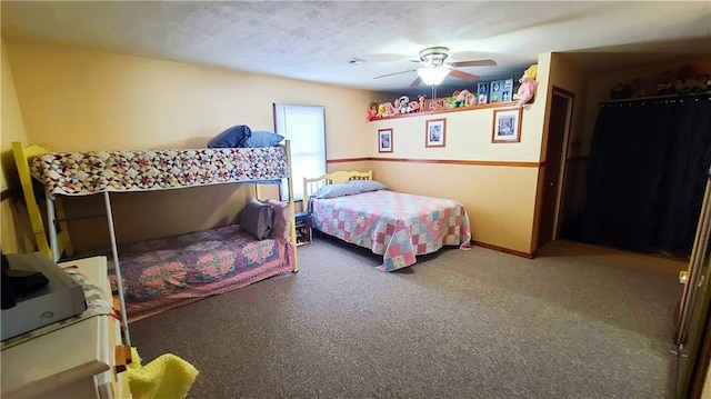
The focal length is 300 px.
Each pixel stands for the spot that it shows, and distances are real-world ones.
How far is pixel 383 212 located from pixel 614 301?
7.22 feet

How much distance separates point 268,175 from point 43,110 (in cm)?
198

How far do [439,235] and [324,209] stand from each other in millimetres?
1552

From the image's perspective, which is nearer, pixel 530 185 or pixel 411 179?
pixel 530 185

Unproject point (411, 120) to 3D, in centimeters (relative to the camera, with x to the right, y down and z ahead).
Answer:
(85, -120, 457)

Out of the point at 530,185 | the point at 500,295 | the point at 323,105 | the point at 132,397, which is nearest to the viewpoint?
the point at 132,397

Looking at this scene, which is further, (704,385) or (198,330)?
(198,330)

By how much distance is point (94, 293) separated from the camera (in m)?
0.89

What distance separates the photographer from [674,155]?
133 inches

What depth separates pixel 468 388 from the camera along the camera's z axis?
5.65ft

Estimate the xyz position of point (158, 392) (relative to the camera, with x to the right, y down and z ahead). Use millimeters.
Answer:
(-762, 747, 1163)

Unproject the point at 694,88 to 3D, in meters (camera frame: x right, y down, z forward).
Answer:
(3.63, -1.19, 3.22)

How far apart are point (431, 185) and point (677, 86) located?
9.39ft

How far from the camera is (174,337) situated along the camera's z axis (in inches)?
86.9

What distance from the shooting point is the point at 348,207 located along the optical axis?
3861 mm

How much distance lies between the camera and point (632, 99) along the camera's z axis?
358 centimetres

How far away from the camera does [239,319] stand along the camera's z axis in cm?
242

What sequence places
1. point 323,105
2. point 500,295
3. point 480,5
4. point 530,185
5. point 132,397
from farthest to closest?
point 323,105, point 530,185, point 500,295, point 480,5, point 132,397

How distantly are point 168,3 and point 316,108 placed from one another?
261 centimetres

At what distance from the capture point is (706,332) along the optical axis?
126 centimetres

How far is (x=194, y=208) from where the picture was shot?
3.51 metres

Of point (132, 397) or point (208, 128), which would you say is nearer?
point (132, 397)

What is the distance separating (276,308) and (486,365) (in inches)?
64.8
